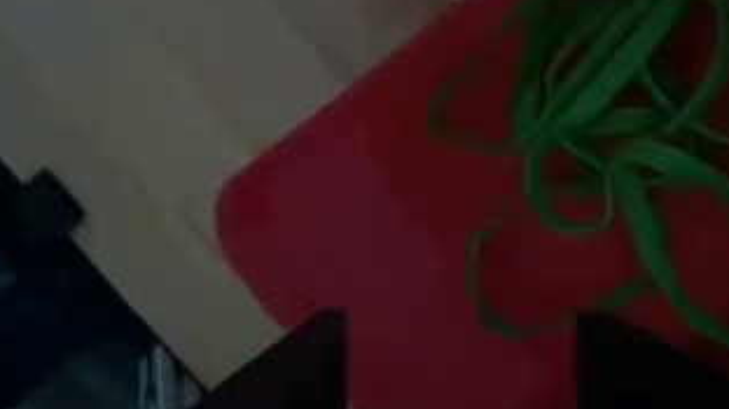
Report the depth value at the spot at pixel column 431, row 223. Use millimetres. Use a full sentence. The spot at pixel column 431, row 223 appears at a camera distance of 237 mm.
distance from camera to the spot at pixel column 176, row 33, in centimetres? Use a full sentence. Seen from the camera, the spot at pixel column 176, row 33 lies at a depth of 25.3 cm.
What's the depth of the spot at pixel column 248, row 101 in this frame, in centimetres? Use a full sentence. Along the camera's viewing axis, the spot at pixel column 248, row 101 is 25.2 cm out.
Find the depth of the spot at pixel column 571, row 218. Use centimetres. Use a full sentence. From the viewpoint of this photo, the spot at pixel column 571, row 218 is 21.4 cm away.
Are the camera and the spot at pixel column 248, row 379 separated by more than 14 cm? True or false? false
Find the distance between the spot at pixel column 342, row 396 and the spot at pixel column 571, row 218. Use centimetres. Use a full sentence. Measured point to point, the spot at pixel column 342, row 396 and the spot at pixel column 571, row 218 are 13.4 cm apart.
